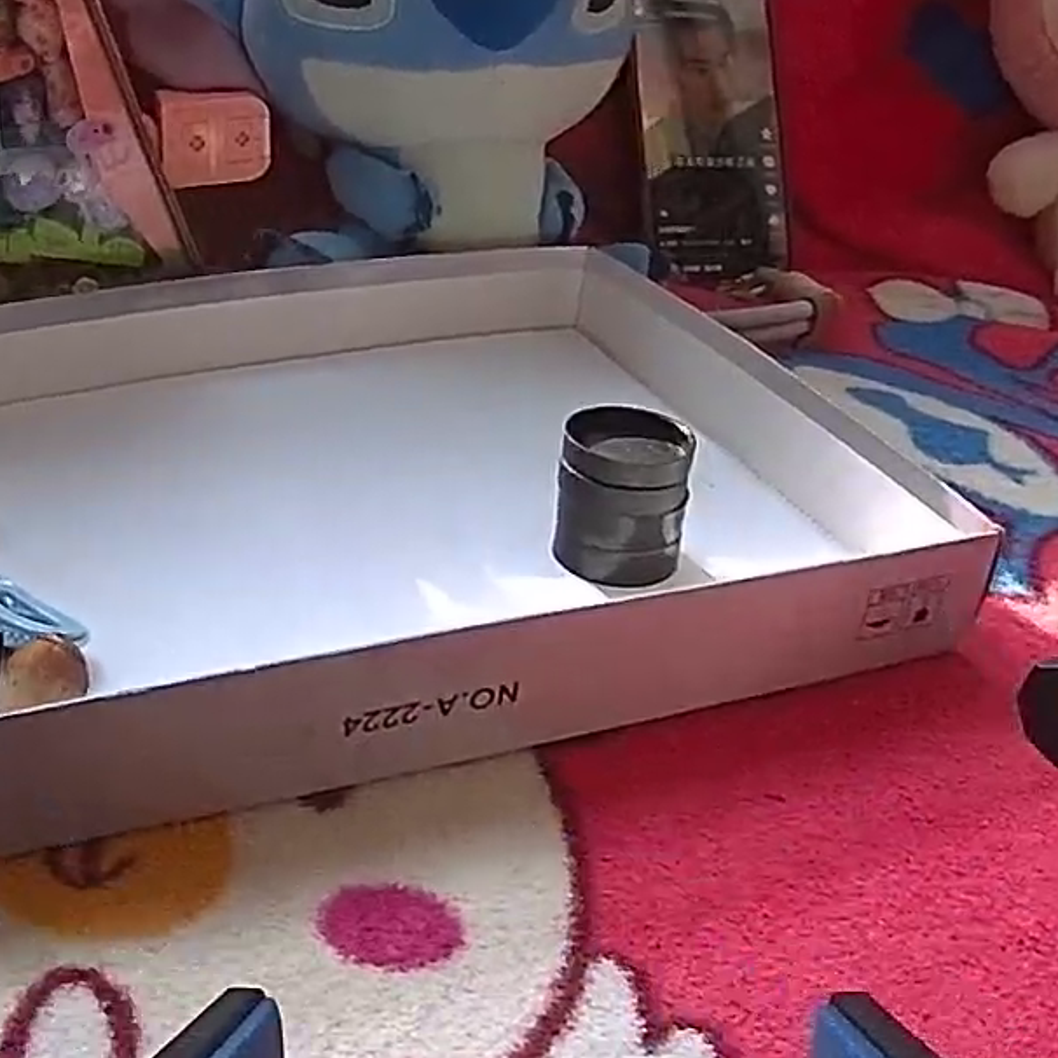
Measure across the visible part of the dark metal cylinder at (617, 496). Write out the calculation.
Actual span ~ 3.3 cm
Edge pixels: (557, 490), (687, 505)
Span in pixels = sqrt((687 - 557)**2 + (505 - 490)**2) = 131 px
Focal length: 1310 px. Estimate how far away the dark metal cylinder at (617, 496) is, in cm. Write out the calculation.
Depth = focal length * actual span / span in pixels = 1310 * 3.3 / 131 = 33.0 cm
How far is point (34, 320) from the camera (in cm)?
38.3
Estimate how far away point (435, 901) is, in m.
0.236
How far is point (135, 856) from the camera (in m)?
0.237
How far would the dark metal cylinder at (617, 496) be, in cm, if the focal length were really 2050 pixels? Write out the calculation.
Depth = focal length * actual span / span in pixels = 2050 * 3.3 / 131 = 51.6 cm
